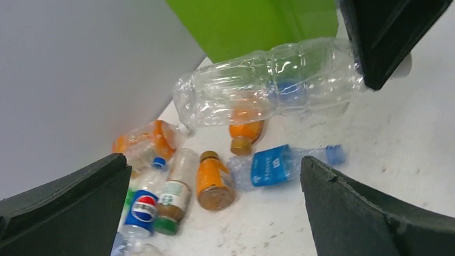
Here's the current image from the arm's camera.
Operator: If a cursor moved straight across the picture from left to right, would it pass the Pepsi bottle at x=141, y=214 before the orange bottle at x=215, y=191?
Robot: Yes
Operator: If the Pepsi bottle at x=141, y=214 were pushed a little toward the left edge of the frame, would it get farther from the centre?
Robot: Yes
